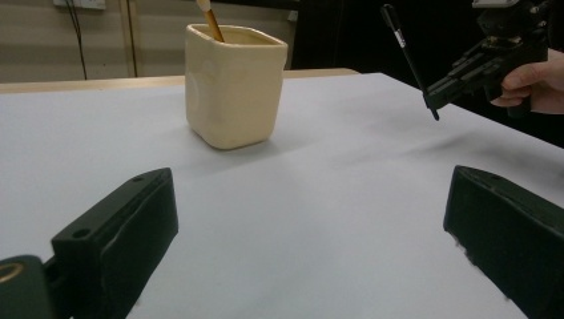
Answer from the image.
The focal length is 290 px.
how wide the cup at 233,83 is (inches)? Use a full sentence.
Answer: The estimated width of the cup at 233,83 is 4 inches.
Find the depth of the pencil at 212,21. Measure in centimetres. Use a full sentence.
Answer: Seen from the camera, the pencil at 212,21 lies at a depth of 24 centimetres.
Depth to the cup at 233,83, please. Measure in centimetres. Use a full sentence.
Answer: Looking through the camera, the cup at 233,83 is about 26 centimetres away.
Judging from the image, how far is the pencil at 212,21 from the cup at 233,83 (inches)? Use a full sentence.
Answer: The actual distance between the pencil at 212,21 and the cup at 233,83 is close to 2 inches.
